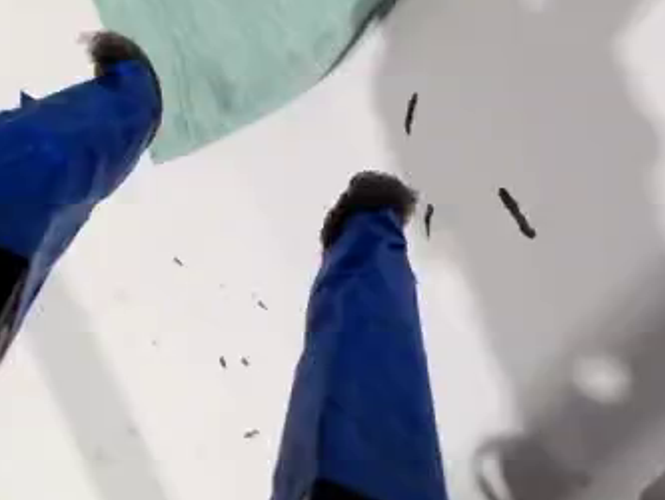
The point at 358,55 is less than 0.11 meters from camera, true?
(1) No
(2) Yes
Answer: (1) No
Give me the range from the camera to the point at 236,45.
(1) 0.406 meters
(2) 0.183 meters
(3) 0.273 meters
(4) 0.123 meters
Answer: (3) 0.273 meters
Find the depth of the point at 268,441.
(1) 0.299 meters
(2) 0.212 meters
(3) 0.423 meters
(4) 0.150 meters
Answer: (1) 0.299 meters
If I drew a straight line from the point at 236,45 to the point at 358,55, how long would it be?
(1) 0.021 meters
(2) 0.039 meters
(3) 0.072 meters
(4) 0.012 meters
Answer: (2) 0.039 meters
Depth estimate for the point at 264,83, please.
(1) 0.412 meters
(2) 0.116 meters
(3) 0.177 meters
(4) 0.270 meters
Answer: (4) 0.270 meters
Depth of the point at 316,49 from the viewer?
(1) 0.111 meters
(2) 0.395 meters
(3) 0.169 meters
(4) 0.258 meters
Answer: (4) 0.258 meters
